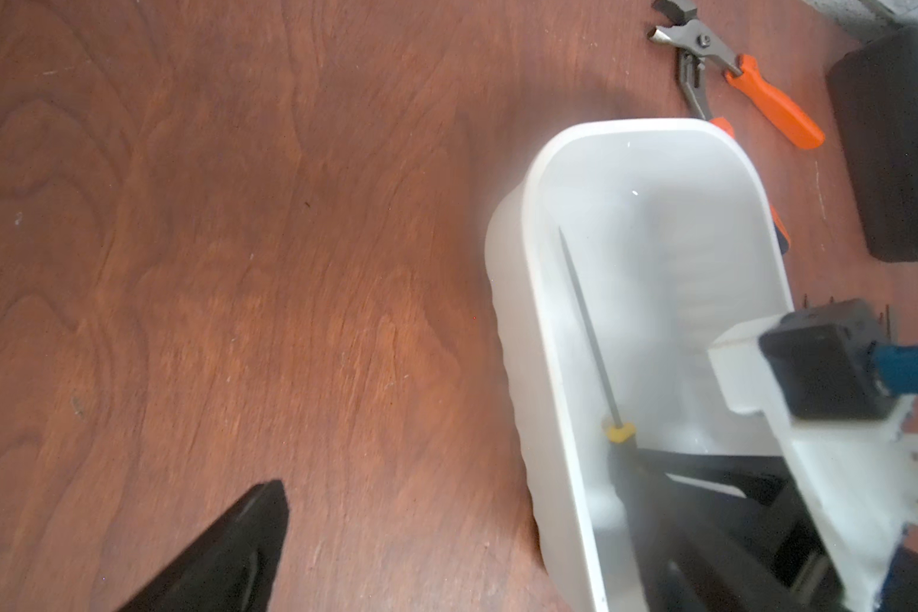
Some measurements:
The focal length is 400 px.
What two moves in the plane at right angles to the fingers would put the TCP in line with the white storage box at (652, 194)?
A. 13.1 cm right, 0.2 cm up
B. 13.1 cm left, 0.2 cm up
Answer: A
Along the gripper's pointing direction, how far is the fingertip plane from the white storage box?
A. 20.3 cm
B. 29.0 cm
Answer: A
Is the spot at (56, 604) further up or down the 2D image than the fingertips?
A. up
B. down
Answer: B
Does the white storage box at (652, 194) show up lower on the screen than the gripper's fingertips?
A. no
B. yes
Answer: A
